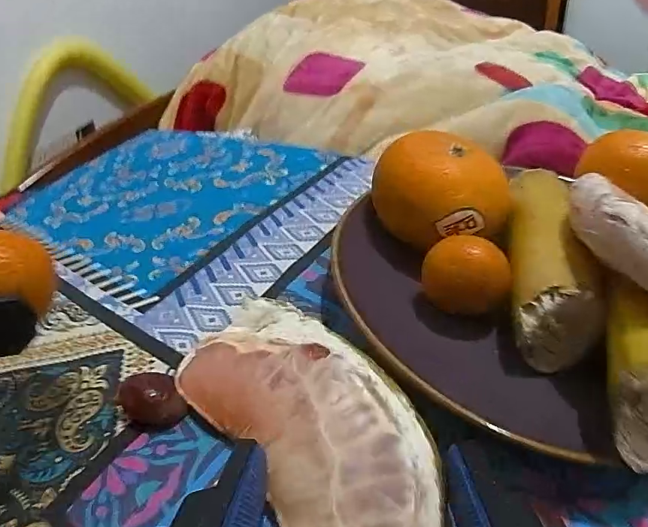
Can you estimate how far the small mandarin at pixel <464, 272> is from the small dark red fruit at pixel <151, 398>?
0.117 m
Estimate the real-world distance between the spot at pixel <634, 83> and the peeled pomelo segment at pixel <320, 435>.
0.999 m
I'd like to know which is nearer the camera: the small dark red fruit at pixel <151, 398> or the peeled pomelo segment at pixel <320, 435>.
The peeled pomelo segment
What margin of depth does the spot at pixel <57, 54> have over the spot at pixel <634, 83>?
0.255 m
